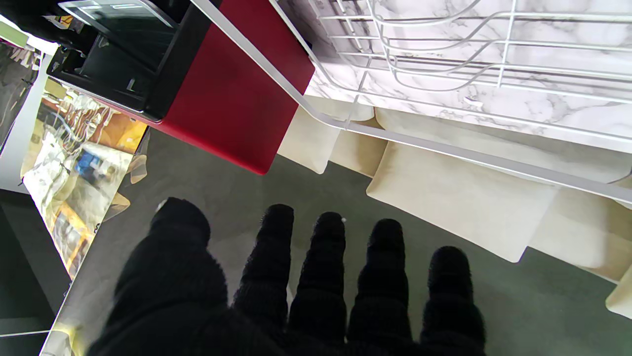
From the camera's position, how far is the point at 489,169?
50.1 centimetres

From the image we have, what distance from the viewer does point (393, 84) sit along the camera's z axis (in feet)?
1.25

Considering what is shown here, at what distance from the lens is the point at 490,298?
0.48 metres

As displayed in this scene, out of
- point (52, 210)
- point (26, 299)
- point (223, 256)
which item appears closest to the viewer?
point (223, 256)

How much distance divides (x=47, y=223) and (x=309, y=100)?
6.714 ft

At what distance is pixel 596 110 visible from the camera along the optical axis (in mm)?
261

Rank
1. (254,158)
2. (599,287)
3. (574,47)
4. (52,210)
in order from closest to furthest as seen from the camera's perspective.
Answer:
(574,47) < (254,158) < (599,287) < (52,210)

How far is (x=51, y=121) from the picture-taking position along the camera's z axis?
2.17m

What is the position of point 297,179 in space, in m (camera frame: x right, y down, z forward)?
(-0.032, -0.024, 0.689)

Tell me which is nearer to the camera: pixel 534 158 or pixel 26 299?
pixel 534 158

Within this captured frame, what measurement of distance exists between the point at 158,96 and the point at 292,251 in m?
0.47

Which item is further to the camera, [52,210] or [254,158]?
[52,210]

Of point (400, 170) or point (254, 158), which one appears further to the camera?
point (400, 170)

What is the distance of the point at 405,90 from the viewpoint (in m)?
0.38

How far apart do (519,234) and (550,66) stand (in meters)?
0.33

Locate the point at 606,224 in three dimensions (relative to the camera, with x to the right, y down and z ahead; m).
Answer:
(0.466, 0.055, 0.415)

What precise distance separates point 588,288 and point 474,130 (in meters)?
0.31

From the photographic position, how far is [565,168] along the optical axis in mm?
434

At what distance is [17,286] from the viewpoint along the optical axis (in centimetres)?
313.5

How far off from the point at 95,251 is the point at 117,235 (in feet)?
0.37

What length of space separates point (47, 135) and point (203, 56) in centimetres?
280.3

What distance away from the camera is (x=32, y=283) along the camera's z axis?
10.498 feet

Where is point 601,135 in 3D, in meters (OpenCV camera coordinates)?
(0.312, -0.057, 0.283)
